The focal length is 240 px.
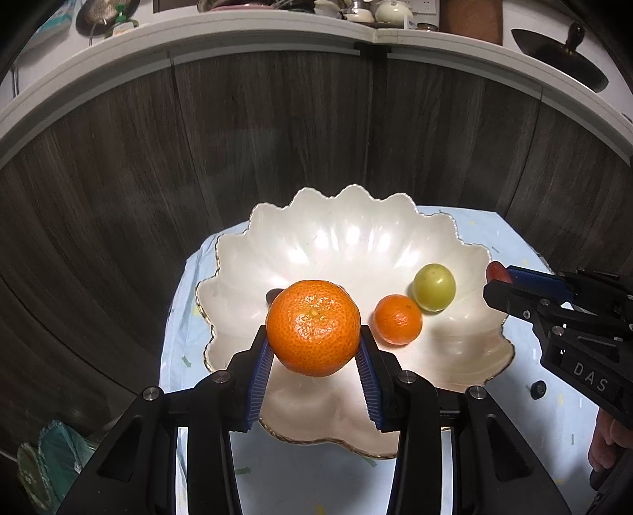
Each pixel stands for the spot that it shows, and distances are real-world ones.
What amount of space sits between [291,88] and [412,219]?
0.313m

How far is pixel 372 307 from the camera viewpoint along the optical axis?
9.70 inches

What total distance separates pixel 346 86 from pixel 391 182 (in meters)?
0.275

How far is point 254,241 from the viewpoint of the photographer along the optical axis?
0.818ft

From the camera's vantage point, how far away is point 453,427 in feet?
0.197

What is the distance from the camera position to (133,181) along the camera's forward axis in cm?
26.2

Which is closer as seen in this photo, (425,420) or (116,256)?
(425,420)

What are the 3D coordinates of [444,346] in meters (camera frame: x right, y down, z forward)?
(0.128, 0.074, 0.202)

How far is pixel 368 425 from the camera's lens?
0.147 meters

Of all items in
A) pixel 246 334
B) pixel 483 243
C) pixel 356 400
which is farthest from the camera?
pixel 483 243

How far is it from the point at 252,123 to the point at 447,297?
0.381 meters

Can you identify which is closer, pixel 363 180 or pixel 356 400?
pixel 356 400

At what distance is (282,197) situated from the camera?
0.485 metres

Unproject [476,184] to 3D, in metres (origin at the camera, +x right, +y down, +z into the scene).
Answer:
(0.344, -0.181, 0.403)

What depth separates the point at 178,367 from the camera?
197mm

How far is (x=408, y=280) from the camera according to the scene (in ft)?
0.883

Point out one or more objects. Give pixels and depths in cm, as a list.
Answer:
- small mandarin (398, 319): 19.3 cm
- green round fruit (434, 287): 21.3 cm
- scalloped white bowl (356, 237): 29.5 cm
- large orange (314, 327): 9.5 cm

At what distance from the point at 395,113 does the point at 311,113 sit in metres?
0.209
